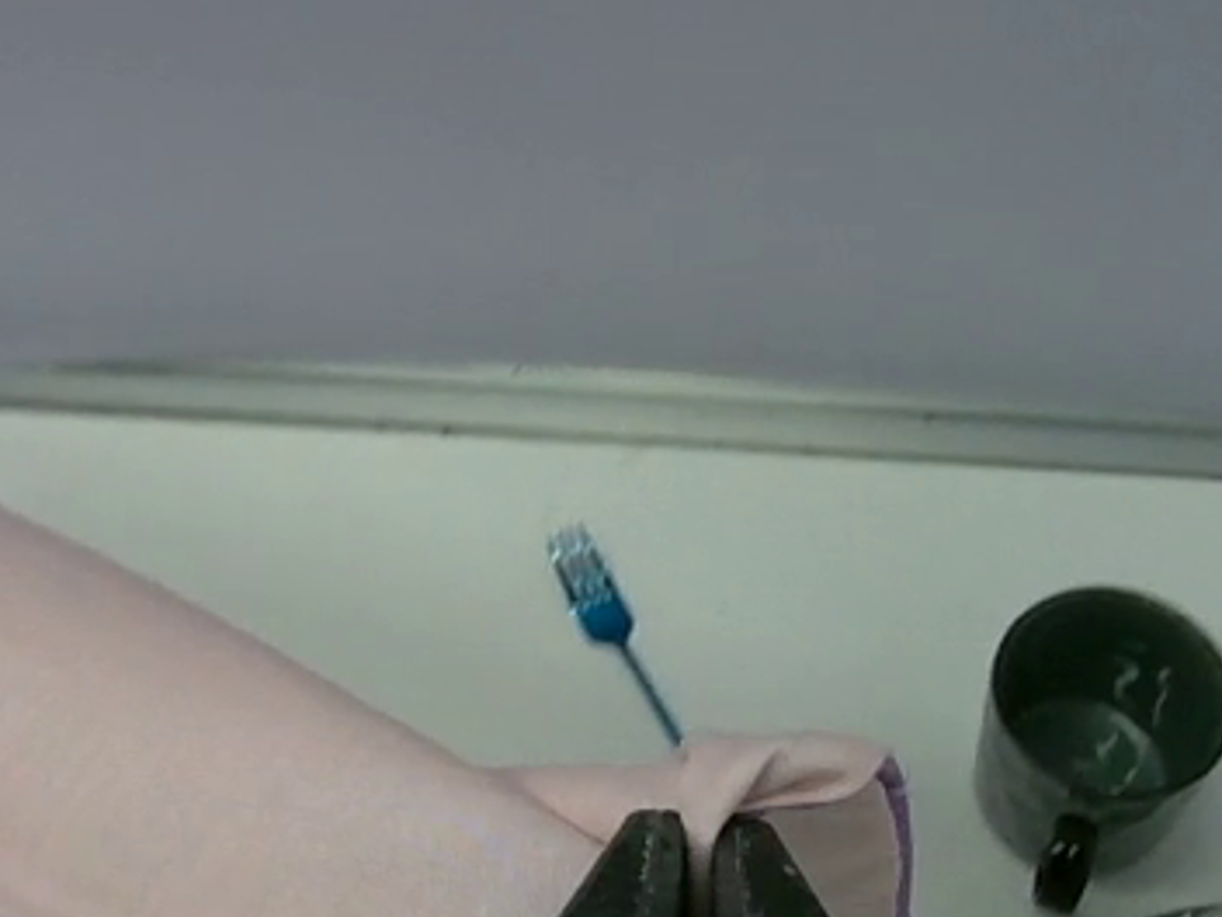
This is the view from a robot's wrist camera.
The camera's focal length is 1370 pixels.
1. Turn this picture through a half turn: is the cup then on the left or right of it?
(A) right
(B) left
B
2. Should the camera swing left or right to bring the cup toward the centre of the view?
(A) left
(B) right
B
